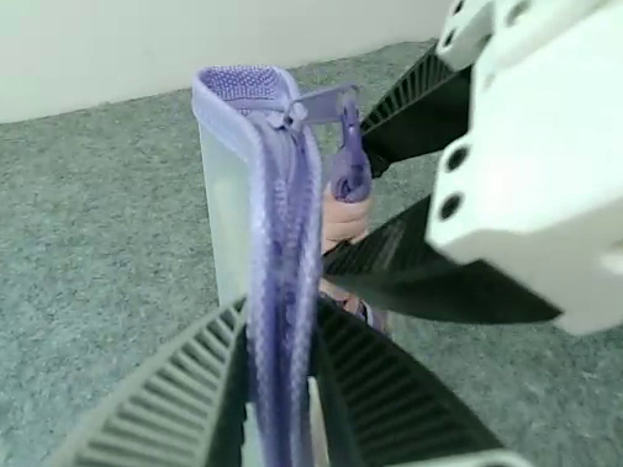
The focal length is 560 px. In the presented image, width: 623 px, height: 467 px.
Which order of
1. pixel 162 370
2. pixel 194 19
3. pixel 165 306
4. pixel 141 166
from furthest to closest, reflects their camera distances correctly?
pixel 194 19, pixel 141 166, pixel 165 306, pixel 162 370

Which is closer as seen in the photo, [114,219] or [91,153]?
[114,219]

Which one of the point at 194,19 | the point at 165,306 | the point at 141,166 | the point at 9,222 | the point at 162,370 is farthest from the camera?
the point at 194,19

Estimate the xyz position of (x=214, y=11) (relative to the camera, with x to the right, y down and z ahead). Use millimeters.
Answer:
(-89, -204, 505)

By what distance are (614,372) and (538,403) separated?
5.4cm

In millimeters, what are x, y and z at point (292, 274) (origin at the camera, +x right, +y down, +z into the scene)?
(-4, 9, 118)

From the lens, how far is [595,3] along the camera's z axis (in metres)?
0.09

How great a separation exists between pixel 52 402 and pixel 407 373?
0.28m

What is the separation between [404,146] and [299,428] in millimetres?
93

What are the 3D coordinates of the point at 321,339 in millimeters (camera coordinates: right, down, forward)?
(2, 21, 113)

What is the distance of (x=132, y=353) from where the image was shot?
13.30 inches

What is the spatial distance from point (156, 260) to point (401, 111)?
27.0cm

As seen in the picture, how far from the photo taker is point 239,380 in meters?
0.11

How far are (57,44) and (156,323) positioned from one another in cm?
27.6

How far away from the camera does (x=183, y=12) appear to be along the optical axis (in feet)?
1.62

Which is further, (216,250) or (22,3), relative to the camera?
(22,3)

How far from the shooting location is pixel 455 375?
0.33 metres

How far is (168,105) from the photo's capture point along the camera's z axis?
0.52 m

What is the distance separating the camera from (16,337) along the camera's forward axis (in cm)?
34.6

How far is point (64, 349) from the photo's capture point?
340 millimetres

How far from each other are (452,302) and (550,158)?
37 mm

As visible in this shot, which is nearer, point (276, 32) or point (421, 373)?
point (421, 373)

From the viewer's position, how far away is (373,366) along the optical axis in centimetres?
10.3
